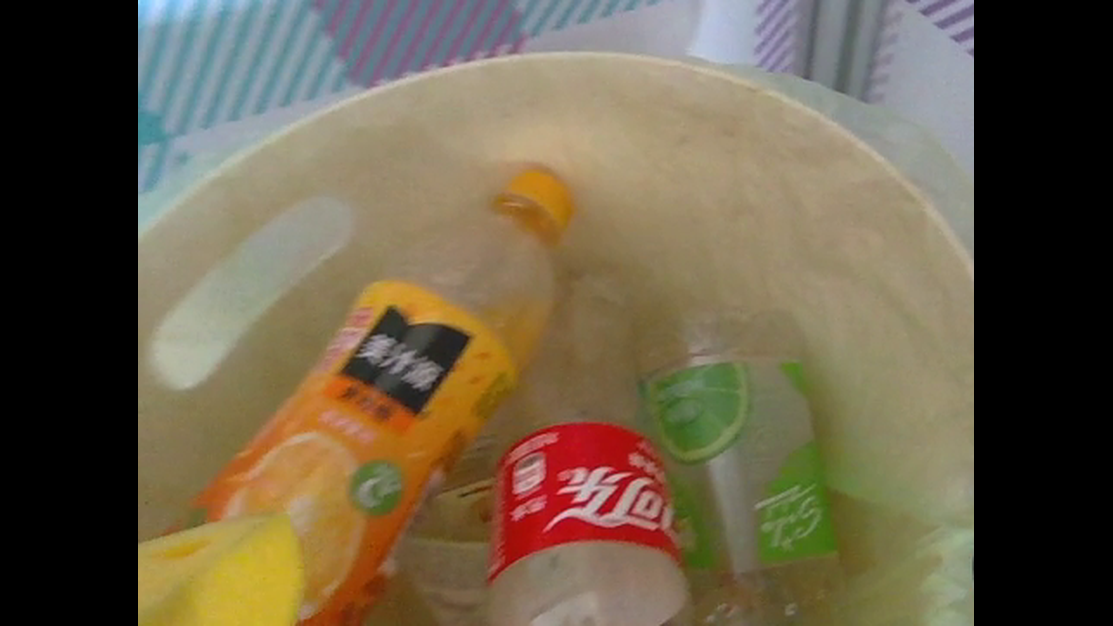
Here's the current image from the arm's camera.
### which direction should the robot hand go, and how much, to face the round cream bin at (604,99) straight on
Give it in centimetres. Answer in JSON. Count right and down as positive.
{"right_cm": -1.1, "down_cm": -2.4}

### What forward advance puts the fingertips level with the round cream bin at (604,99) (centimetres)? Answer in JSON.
{"answer_cm": 19.1}

